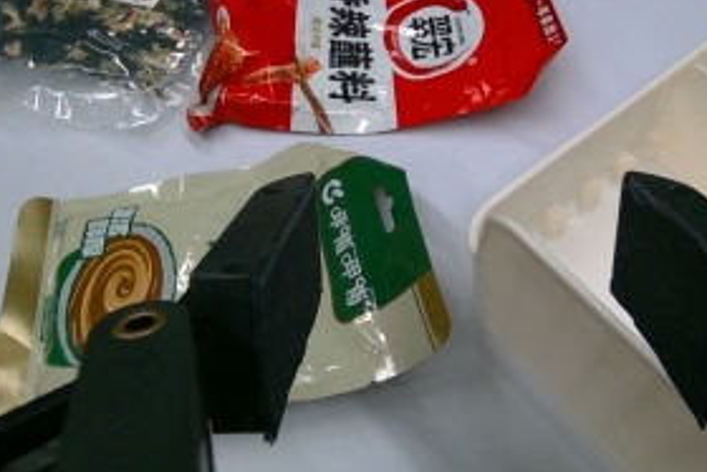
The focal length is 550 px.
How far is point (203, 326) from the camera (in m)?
0.068
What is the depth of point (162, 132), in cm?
29.7
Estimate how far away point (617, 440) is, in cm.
17.2
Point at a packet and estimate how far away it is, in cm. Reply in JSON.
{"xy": [390, 49], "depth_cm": 34.2}
